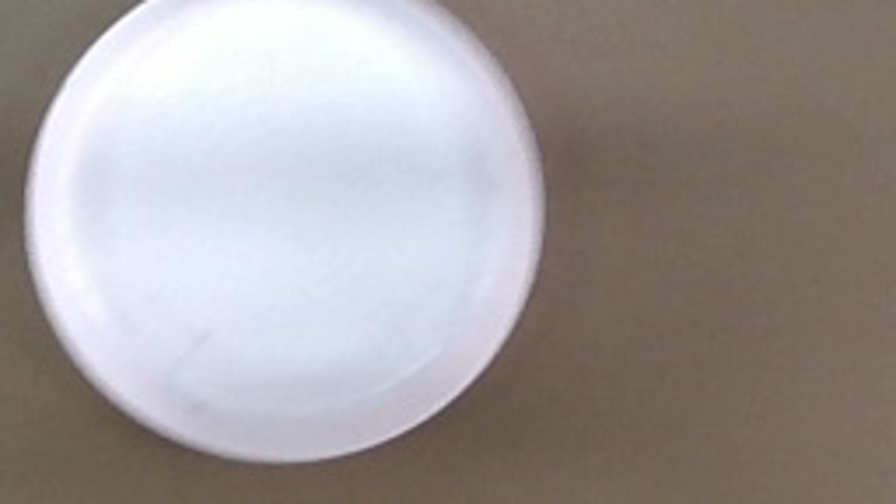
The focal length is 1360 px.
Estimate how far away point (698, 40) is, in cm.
51.0
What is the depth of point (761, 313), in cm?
54.3
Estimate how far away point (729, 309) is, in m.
0.542
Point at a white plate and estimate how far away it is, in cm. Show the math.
Position in the image: (285, 166)
Edges: (26, 211), (540, 211)
Span in the image = 540 - 26 = 514 px
Actual span ≈ 18.6 cm
Distance from the camera = focal length · actual span / span in the image = 1360 · 18.6 / 514 = 49.2 cm
